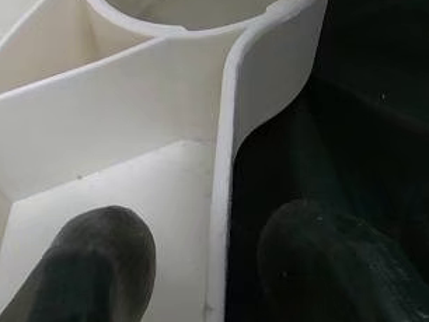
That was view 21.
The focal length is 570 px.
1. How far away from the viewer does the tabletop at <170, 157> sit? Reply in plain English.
The range from the camera to the tabletop at <170, 157> is 0.144 m.
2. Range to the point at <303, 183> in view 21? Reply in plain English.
The range from the camera to the point at <303, 183> in view 21 is 0.136 m.
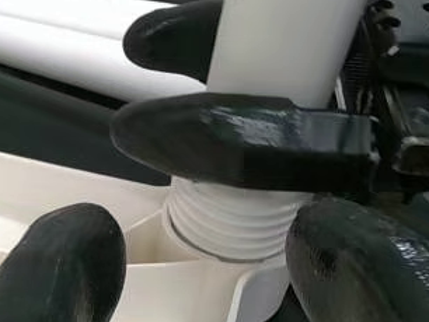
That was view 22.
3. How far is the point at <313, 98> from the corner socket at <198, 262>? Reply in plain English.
A straight line from the point at <313, 98> to the corner socket at <198, 262> would be 0.063 m long.
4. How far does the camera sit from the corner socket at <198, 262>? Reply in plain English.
The range from the camera to the corner socket at <198, 262> is 0.178 m.
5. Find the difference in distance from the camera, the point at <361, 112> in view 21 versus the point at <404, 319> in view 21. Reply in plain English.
The range offset of the point at <361, 112> in view 21 beyond the point at <404, 319> in view 21 is 0.084 m.
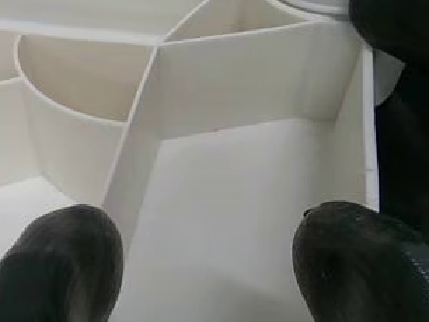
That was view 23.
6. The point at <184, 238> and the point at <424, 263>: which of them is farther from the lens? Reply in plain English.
Between the point at <424, 263> and the point at <184, 238>, the one that lies farther from the camera is the point at <184, 238>.
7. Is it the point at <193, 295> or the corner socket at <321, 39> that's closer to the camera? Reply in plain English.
Between the point at <193, 295> and the corner socket at <321, 39>, the lens is nearest to the point at <193, 295>.
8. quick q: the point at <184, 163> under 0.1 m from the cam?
No
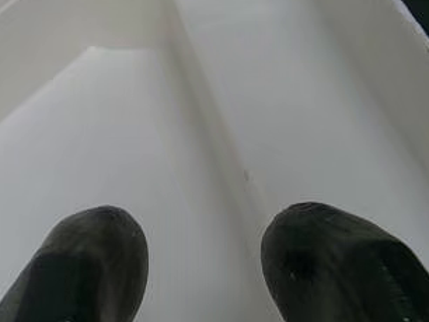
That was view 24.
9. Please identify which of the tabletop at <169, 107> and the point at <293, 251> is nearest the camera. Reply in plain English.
Looking at the tabletop at <169, 107> and the point at <293, 251>, what sits nearer the lens is the point at <293, 251>.
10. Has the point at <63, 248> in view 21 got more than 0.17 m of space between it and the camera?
No
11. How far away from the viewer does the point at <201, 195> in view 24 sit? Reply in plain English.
The distance between the lens and the point at <201, 195> in view 24 is 0.152 m.
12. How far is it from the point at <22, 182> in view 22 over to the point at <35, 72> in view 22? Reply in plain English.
The straight-line distance between the point at <22, 182> in view 22 and the point at <35, 72> in view 22 is 0.162 m.
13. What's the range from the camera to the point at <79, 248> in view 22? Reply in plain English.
The camera is separated from the point at <79, 248> in view 22 by 0.078 m.
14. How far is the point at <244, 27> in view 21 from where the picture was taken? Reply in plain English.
The distance between the lens and the point at <244, 27> in view 21 is 0.121 m.
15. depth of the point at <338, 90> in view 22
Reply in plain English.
The photo places the point at <338, 90> in view 22 at a depth of 0.172 m.
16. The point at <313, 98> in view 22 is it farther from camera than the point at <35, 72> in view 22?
No
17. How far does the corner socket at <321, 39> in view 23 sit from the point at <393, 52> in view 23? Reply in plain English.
In the real scene, the point at <393, 52> in view 23 and the corner socket at <321, 39> in view 23 are separated by 0.020 m, point to point.
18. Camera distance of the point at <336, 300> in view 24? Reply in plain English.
The distance between the lens and the point at <336, 300> in view 24 is 0.074 m.
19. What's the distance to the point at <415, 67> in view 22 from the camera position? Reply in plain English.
The point at <415, 67> in view 22 sits 0.150 m from the camera.
